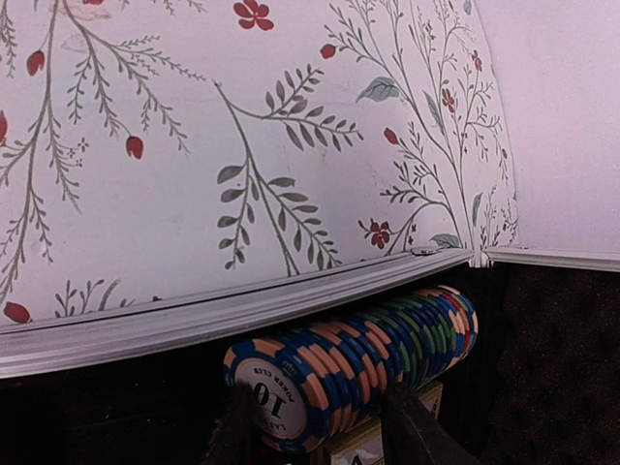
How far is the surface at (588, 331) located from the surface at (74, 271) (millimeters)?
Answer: The distance is about 185 mm.
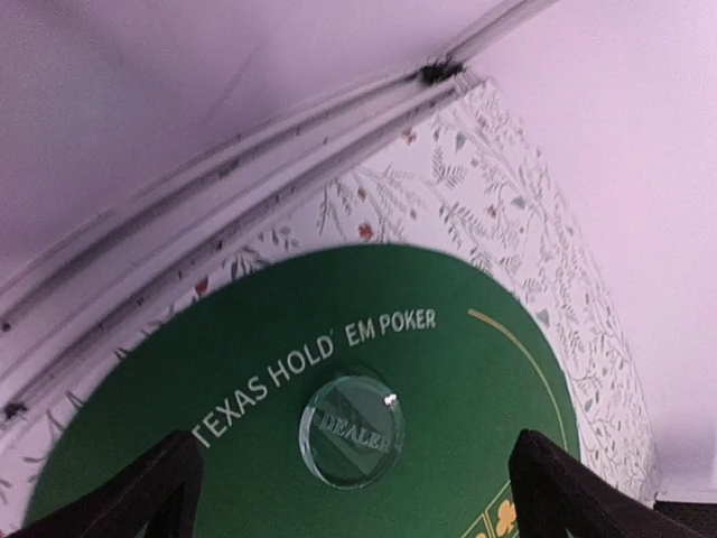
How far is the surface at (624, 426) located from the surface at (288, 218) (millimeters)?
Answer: The distance is about 580 mm.
